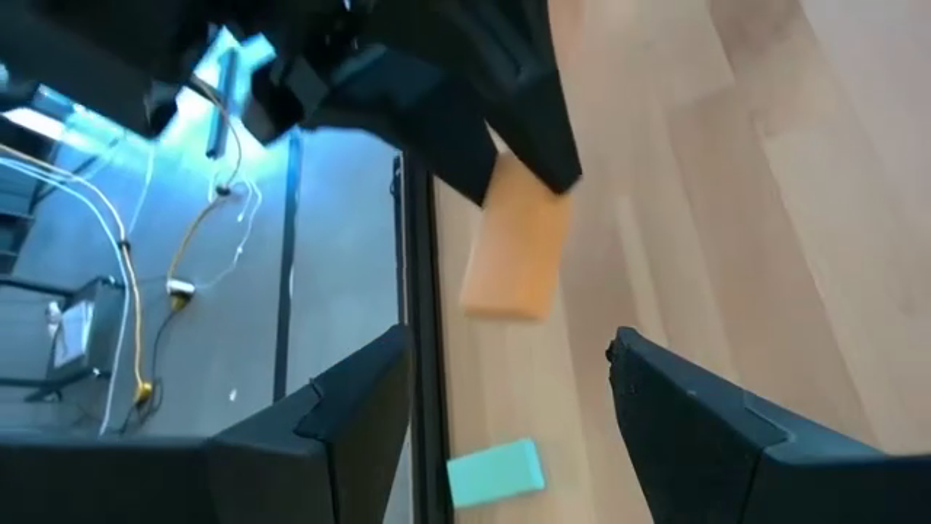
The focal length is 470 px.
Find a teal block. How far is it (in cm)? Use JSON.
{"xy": [496, 473], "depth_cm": 29.9}
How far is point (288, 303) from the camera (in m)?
1.78
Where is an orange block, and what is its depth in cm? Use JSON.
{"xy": [512, 274], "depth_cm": 14.9}
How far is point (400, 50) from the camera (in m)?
0.14
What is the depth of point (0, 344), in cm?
272.4
